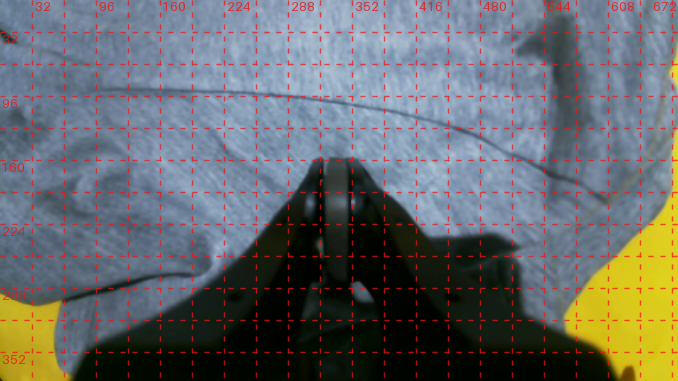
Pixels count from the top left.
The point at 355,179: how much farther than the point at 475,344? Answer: 2.1 inches
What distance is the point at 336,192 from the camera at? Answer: 3.8 inches
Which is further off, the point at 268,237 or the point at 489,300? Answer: the point at 268,237
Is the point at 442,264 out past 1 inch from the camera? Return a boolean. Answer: true
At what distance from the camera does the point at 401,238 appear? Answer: 3.0 inches
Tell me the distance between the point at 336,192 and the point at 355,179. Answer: 0.4 inches
